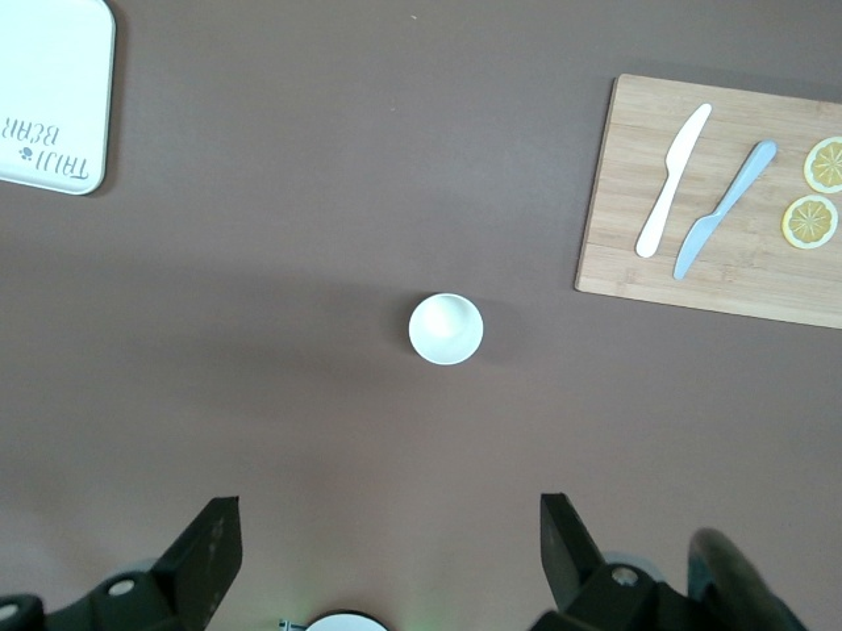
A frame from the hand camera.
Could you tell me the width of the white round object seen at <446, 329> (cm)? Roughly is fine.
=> 8 cm
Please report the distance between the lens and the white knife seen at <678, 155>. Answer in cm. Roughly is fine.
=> 56 cm
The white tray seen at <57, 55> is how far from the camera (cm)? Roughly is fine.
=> 57 cm
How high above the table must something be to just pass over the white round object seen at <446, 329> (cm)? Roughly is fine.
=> 8 cm
